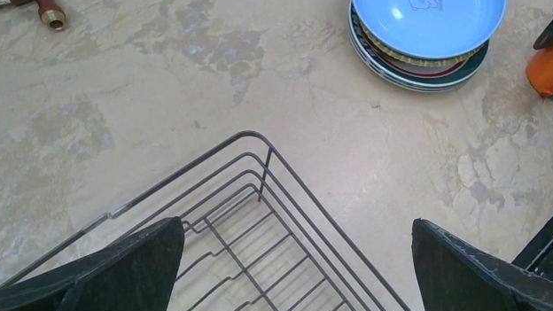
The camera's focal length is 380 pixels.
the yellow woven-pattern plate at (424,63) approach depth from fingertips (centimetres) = 32.6
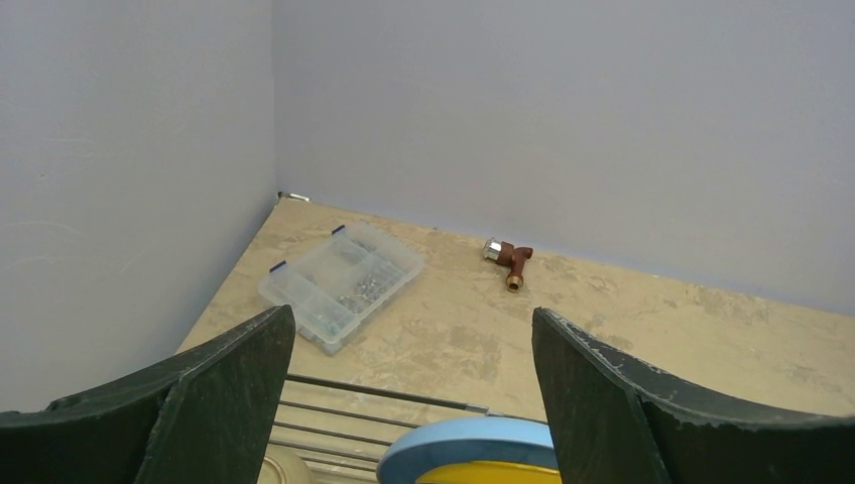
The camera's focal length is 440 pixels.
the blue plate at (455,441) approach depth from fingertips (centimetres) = 1.7
